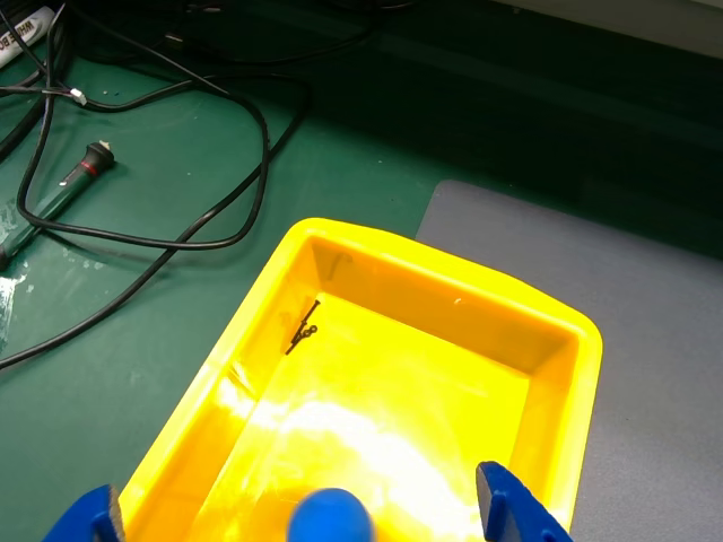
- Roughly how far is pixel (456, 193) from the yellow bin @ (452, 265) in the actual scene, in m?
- I get 0.100 m.
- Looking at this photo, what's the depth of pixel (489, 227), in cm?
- Approximately 25.5 cm.
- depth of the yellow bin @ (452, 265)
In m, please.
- About 0.187 m.
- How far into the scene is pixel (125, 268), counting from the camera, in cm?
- Maybe 25.0 cm.
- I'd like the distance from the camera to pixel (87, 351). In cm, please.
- 22.4 cm, roughly.
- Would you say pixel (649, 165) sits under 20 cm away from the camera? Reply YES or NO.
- NO
